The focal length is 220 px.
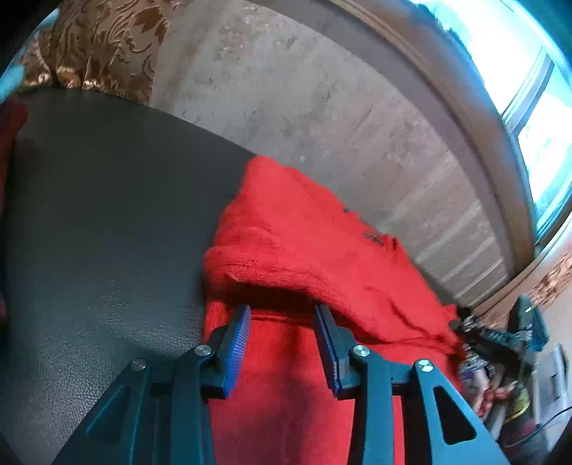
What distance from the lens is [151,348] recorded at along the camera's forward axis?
9.9 cm

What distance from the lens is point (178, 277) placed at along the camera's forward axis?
0.14 metres

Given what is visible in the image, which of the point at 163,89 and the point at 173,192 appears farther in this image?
the point at 163,89

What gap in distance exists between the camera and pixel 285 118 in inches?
13.01

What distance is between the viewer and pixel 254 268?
11.5 cm

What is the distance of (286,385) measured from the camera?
0.11 metres

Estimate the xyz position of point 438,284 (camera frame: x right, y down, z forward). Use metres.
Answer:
(0.479, 0.120, 0.543)

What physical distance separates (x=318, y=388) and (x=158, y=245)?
149 mm

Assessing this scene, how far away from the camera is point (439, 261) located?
52.4cm

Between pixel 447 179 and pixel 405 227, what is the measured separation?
0.15 metres

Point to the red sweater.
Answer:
[304,243]

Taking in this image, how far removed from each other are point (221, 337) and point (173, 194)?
0.15 metres

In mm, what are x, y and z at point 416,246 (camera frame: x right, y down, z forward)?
(348, 4, 495)

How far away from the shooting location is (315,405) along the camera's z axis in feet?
0.36

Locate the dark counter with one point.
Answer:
[100,221]

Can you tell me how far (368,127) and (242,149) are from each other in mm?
220

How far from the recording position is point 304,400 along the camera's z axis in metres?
0.11

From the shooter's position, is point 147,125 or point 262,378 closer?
point 262,378

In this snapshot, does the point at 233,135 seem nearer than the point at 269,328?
No
